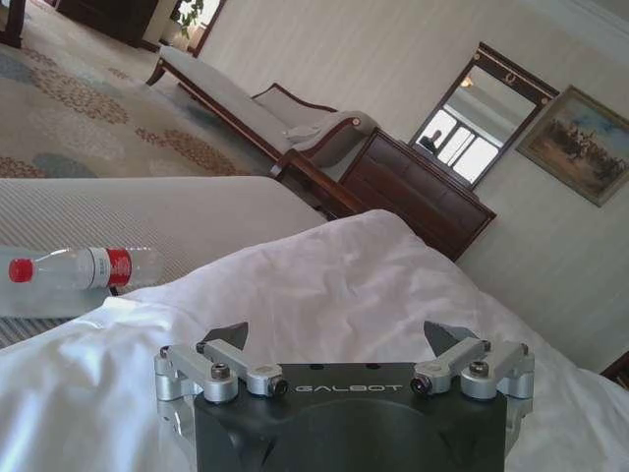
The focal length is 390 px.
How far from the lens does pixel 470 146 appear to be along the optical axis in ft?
10.71

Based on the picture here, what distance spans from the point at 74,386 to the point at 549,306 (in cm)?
372.2

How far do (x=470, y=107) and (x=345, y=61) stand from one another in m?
1.18

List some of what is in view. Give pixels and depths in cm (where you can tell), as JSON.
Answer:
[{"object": "narrow white ribbed bench", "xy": [158, 211], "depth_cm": 92.4}, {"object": "clear plastic water bottle", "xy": [74, 266]}]

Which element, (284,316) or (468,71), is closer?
(284,316)

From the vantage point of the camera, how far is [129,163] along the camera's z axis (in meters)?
2.01

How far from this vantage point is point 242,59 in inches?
149.60

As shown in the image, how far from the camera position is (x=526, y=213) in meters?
3.23

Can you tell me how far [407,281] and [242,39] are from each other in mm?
3577

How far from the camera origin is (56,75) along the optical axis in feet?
7.71

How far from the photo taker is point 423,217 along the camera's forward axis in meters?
3.04

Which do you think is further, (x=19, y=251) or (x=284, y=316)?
(x=19, y=251)

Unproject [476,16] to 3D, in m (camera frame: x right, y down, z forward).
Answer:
(1.299, -1.836, 3.119)

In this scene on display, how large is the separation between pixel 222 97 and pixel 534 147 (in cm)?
255.5

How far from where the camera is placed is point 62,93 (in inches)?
86.36

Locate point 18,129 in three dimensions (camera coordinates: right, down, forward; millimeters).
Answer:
(-1288, -489, 1661)

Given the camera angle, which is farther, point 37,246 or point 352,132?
point 352,132

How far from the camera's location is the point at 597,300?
3153 millimetres
